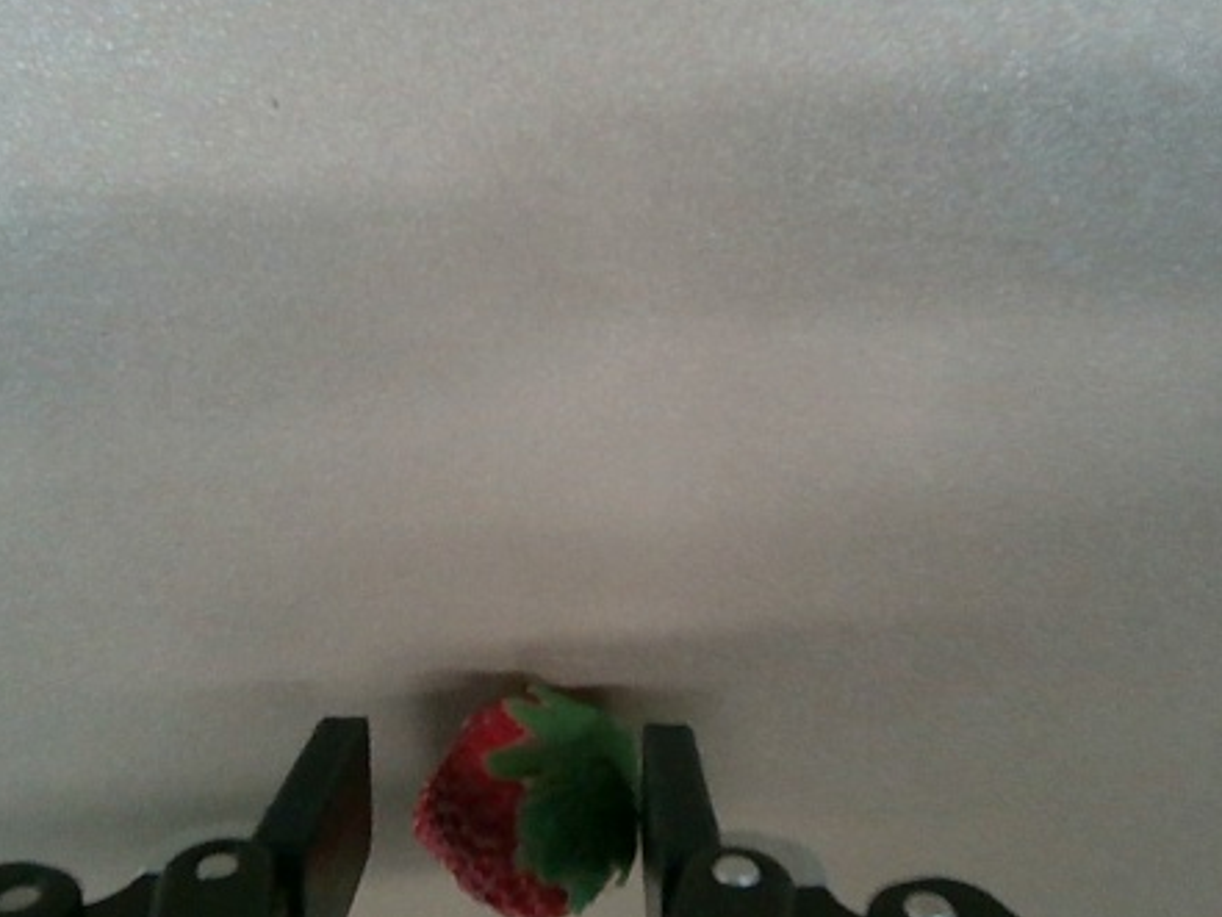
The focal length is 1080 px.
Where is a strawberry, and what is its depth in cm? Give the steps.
Pixel: (525, 813)
Edges: (481, 899), (602, 713)
Apparent span = √((602 - 481)² + (899 - 713)²) = 222 px
Actual span ≈ 3.1 cm
Distance = focal length · actual span / apparent span = 1080 · 3.1 / 222 = 15.1 cm
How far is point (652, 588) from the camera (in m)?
0.16
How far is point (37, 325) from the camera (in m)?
0.15
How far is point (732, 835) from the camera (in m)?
0.17
